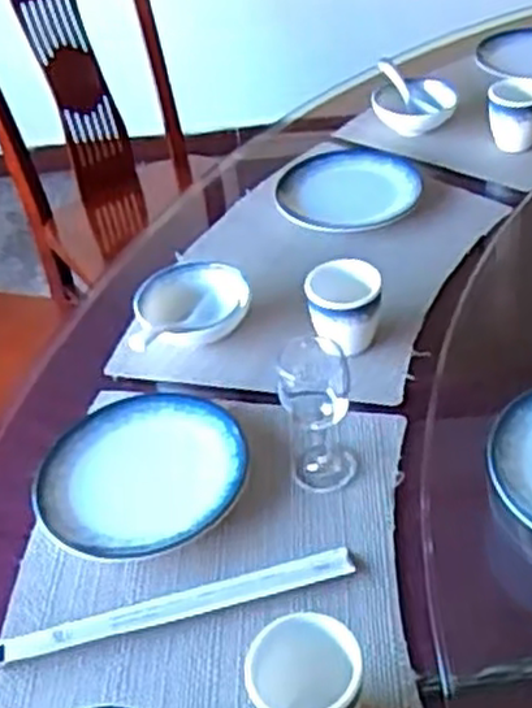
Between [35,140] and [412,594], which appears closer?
[412,594]

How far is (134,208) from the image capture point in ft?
6.050

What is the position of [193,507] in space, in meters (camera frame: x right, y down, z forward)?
(-0.059, 0.128, 0.772)

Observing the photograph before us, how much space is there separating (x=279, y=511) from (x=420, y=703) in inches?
7.69

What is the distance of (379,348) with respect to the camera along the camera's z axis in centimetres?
88.8

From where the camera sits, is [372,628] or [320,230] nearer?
[372,628]

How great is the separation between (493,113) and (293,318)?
42.2cm

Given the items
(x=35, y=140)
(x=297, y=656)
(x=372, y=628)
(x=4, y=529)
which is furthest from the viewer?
(x=35, y=140)

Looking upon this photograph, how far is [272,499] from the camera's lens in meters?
0.765

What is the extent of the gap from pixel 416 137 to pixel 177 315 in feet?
1.490

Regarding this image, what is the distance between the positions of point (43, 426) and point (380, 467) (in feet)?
1.042

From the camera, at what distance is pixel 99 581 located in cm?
72.5

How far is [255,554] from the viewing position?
2.400ft

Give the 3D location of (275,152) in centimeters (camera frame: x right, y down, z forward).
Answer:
(1.3, -28.5, 125.5)

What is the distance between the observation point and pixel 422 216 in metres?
1.046

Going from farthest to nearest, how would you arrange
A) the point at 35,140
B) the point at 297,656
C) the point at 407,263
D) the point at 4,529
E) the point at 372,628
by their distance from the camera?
the point at 35,140
the point at 407,263
the point at 4,529
the point at 372,628
the point at 297,656

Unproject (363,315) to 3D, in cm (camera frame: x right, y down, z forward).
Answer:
(9.2, -3.7, 83.8)

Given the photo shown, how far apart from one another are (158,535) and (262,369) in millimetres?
202

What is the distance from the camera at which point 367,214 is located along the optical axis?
104.0 centimetres

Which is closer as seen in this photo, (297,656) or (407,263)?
(297,656)

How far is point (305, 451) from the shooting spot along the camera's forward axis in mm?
791

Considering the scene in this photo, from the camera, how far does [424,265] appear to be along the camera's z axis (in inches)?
39.99
